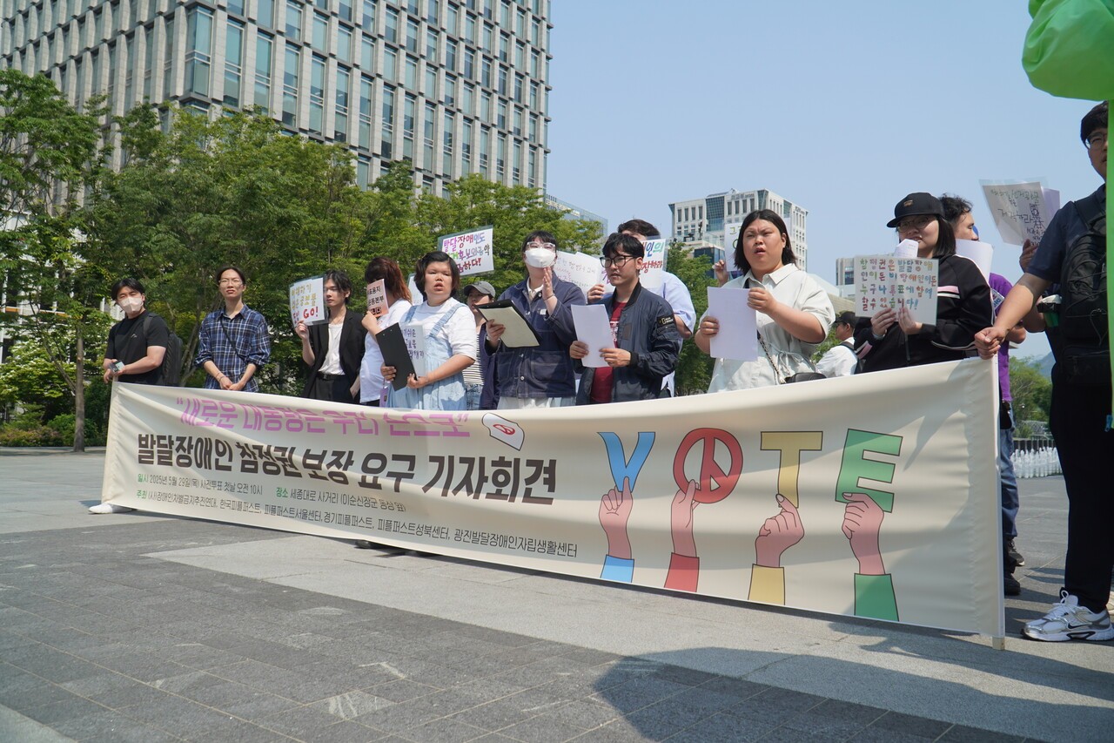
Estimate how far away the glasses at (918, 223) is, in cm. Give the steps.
Edge pixels: (896, 227), (934, 218)
Real span ≈ 15.0 cm
Span in the image = √((934 − 896)² + (227 − 218)²) = 39 px
Focal length ≈ 830 px
Distance = focal length × real span / span in the image = 830 × 15.0 / 39 = 319.2 cm
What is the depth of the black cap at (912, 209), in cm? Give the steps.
Edge pixels: (886, 224), (944, 212)
Real span ≈ 22.7 cm
Span in the image = √((944 − 886)² + (224 − 212)²) = 59 px
Distance = focal length × real span / span in the image = 830 × 22.7 / 59 = 319.3 cm
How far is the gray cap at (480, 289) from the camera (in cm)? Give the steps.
Edge pixels: (462, 288), (495, 291)
Real span ≈ 22.6 cm
Span in the image = √((495 − 462)² + (291 − 288)²) = 33 px
Distance = focal length × real span / span in the image = 830 × 22.6 / 33 = 568.4 cm
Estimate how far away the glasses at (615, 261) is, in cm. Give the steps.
Edge pixels: (603, 263), (633, 258)
Real span ≈ 14.8 cm
Span in the image = √((633 − 603)² + (263 − 258)²) = 30 px
Distance = focal length × real span / span in the image = 830 × 14.8 / 30 = 409.5 cm
